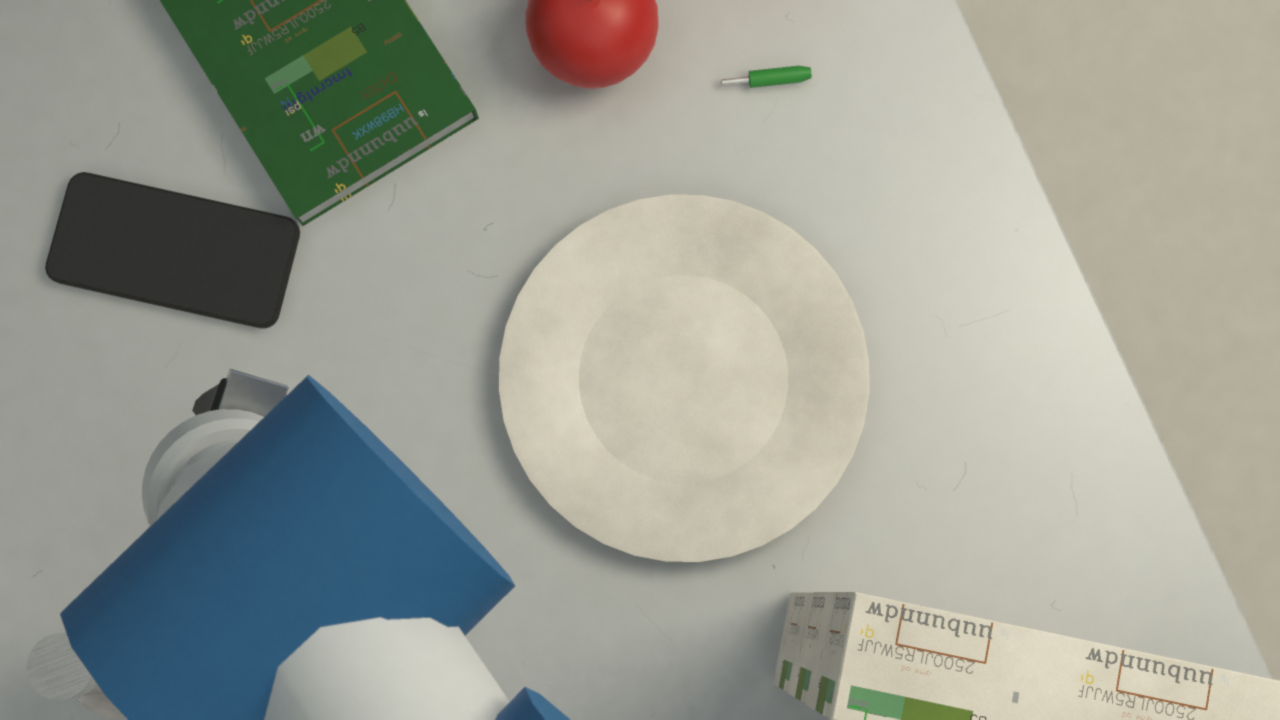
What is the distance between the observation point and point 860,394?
0.988 m

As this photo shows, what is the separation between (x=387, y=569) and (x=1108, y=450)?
637mm

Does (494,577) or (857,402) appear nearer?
(494,577)

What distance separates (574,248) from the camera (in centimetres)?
100.0

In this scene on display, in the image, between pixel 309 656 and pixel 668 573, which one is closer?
pixel 309 656

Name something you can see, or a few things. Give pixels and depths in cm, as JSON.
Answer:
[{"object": "plug", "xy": [772, 76], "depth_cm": 102.1}]

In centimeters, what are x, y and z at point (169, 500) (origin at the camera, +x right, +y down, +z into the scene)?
(-15.8, 4.7, 55.4)

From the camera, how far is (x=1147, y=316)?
1.664 meters

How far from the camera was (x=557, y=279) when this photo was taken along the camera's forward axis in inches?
39.32

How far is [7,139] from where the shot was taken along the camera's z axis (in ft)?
3.359

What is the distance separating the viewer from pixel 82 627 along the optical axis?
0.477 metres

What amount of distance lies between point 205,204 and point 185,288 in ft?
0.174

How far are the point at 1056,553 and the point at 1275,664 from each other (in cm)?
74.9

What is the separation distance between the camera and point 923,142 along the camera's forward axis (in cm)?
102.7

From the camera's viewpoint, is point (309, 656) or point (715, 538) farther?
point (715, 538)

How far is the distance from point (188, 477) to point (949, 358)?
56.9cm

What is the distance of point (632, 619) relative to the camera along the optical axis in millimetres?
985

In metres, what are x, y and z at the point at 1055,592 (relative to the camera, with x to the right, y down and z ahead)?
(0.248, 0.139, 0.988)
